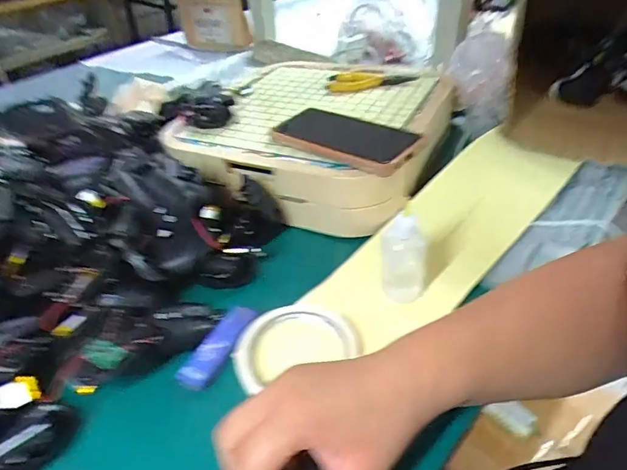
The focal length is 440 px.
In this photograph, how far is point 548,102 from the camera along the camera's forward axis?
0.631 m

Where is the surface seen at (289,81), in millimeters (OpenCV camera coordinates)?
(-35, -223, 636)

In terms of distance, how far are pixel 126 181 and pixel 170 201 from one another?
0.081 meters

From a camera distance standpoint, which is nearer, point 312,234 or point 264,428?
point 264,428

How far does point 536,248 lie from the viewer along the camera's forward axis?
42.7 cm

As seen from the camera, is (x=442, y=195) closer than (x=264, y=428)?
No

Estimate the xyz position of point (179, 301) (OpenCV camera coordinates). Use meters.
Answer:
(-0.120, 0.060, 0.395)

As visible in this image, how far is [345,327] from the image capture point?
1.232ft

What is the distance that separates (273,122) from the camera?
54.8 cm

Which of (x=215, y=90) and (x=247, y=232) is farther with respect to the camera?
(x=215, y=90)

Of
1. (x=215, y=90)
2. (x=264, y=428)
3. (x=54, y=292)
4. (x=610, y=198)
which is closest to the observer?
(x=264, y=428)

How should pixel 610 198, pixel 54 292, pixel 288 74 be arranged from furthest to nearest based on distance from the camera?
pixel 288 74 → pixel 610 198 → pixel 54 292

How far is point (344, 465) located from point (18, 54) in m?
1.868

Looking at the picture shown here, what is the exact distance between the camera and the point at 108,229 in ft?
1.368

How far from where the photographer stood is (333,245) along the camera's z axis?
1.540 ft

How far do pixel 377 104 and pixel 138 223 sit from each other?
1.050 ft

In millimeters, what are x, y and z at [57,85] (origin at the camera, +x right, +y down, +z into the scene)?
(-449, -261, 771)

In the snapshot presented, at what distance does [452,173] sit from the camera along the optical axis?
0.488 metres

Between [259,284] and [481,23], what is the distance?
0.768 m

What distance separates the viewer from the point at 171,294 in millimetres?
393

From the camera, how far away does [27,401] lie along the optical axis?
0.333 meters

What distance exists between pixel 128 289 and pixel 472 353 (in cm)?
27.8

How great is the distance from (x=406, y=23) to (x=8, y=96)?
2.363 feet
